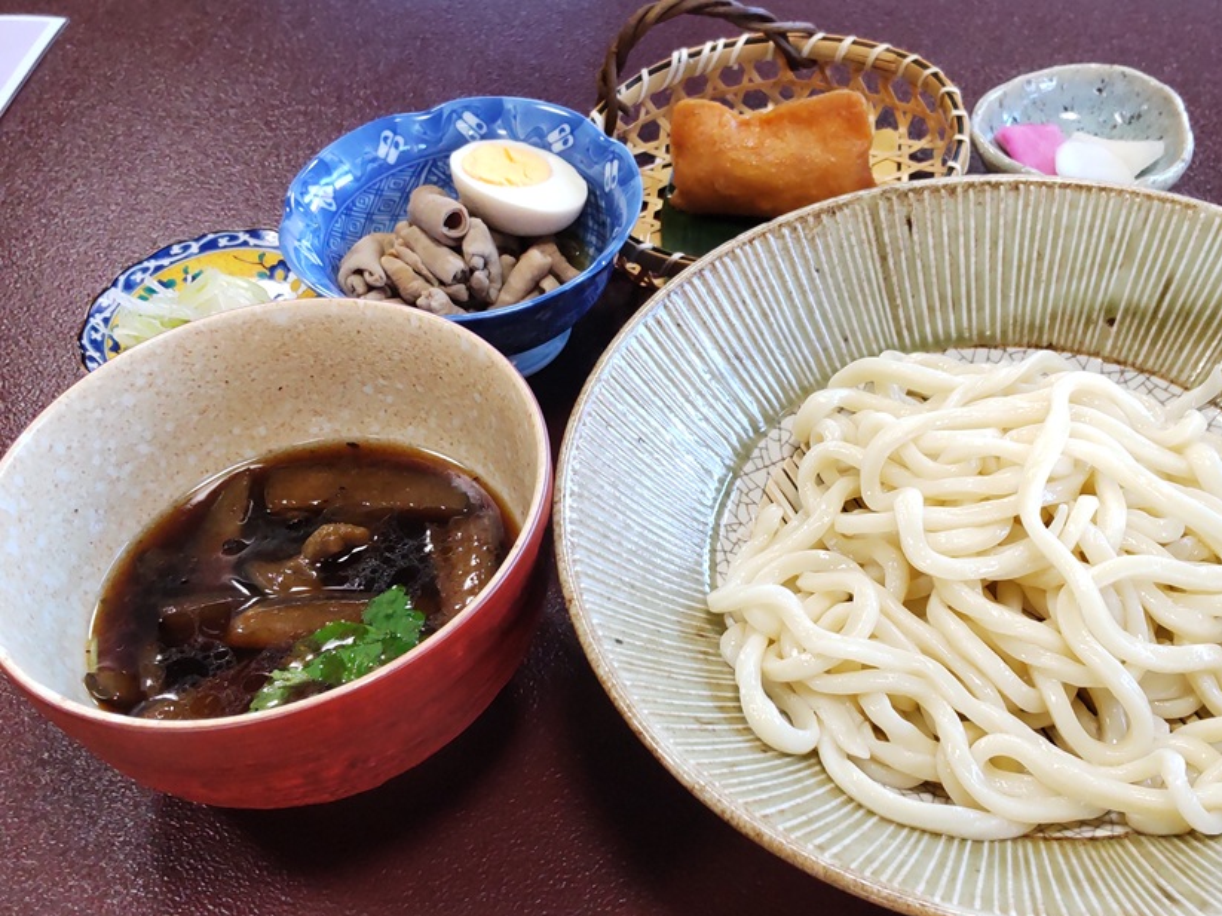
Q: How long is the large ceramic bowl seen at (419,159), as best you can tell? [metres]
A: 0.120 metres
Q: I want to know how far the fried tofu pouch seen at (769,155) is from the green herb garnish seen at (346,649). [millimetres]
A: 251 millimetres
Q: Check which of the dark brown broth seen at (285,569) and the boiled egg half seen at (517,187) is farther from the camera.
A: The boiled egg half
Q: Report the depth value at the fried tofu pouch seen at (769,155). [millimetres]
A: 454 millimetres
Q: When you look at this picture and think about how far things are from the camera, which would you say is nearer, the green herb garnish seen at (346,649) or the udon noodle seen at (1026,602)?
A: The green herb garnish
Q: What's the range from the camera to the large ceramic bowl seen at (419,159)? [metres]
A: 0.437 metres
